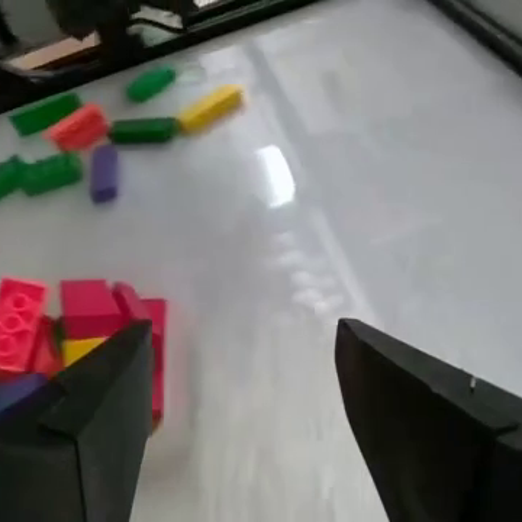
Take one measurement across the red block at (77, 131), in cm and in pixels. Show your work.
Actual size: about 6.0 cm
Opposite edges: (58, 144), (103, 114)
Size in pixels = sqrt((103 - 58)^2 + (144 - 114)^2) = 54 px
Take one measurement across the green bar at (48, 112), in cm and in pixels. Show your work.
Actual size: about 9.1 cm
Opposite edges: (13, 127), (79, 100)
Size in pixels = sqrt((79 - 13)^2 + (127 - 100)^2) = 71 px
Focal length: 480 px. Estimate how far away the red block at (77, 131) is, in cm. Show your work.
Depth = focal length * actual size / size in pixels = 480 * 6.0 / 54 = 53.3 cm
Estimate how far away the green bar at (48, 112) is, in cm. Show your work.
Depth = focal length * actual size / size in pixels = 480 * 9.1 / 71 = 61.5 cm
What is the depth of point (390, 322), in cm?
30.0
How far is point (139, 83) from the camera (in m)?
0.58
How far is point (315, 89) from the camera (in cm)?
49.0
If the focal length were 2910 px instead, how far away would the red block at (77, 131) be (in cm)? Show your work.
Depth = focal length * actual size / size in pixels = 2910 * 6.0 / 54 = 323.3 cm
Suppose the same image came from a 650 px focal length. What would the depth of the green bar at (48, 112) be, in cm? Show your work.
Depth = focal length * actual size / size in pixels = 650 * 9.1 / 71 = 83.3 cm
